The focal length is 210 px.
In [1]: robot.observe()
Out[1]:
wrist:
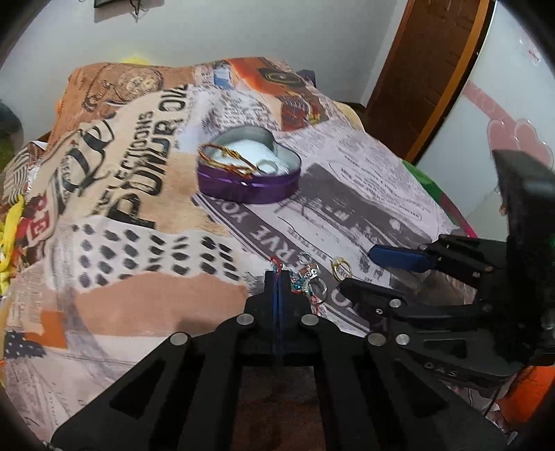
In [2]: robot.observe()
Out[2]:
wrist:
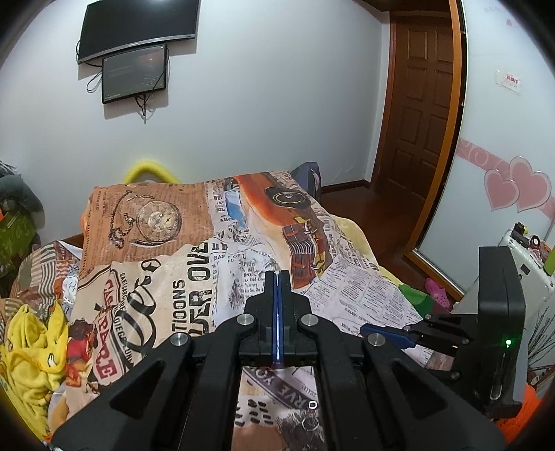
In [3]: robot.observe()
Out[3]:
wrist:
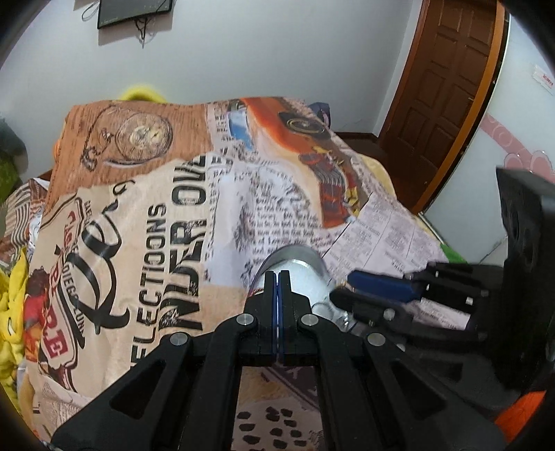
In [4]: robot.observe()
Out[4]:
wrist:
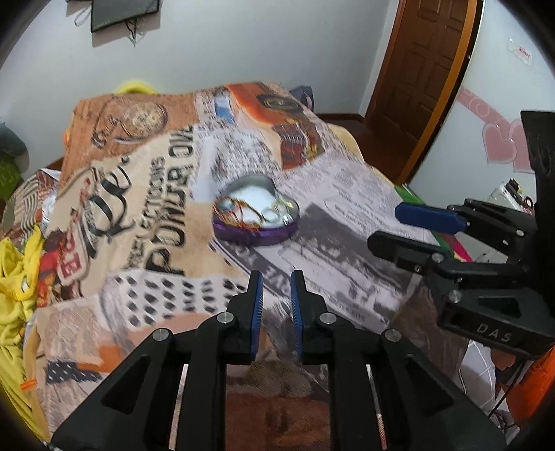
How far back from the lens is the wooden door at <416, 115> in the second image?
1.395 metres.
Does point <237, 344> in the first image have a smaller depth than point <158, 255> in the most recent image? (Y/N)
Y.
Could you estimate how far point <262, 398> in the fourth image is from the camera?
0.116 metres.
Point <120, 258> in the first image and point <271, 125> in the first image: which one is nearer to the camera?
Point <120, 258> in the first image.
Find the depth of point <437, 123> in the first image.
0.811 metres.
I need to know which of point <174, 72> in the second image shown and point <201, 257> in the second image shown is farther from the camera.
Point <174, 72> in the second image shown.
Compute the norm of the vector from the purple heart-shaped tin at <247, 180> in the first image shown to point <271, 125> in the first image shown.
0.158 metres.
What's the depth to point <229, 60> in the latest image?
1.042 metres.
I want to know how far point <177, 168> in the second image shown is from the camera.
1.242 metres.
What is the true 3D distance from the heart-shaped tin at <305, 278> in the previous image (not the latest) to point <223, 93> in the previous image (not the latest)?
1.276 metres.
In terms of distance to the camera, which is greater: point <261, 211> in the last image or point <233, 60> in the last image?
Point <233, 60> in the last image.
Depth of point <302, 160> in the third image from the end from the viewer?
1.690 metres.
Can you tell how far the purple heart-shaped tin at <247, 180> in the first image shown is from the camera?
0.181 metres.
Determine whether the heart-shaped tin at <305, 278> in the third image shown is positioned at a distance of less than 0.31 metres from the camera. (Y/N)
Y.
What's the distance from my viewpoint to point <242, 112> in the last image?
0.553 metres.
